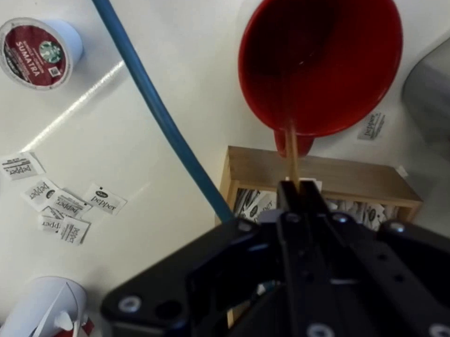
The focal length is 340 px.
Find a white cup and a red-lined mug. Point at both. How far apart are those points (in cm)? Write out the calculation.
White cup: pixel (40, 299), depth ≈ 37.8 cm
Red-lined mug: pixel (321, 66), depth ≈ 26.9 cm
Gap in the image plane ≈ 35.9 cm
Depth gap = 37.8 − 26.9 = 10.9 cm
Distance = √(gap in the image plane² + depth gap²) = √(35.9² + 10.9²) = 37.5 cm
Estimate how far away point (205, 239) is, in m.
0.112
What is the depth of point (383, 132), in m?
0.340
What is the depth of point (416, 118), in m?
0.313
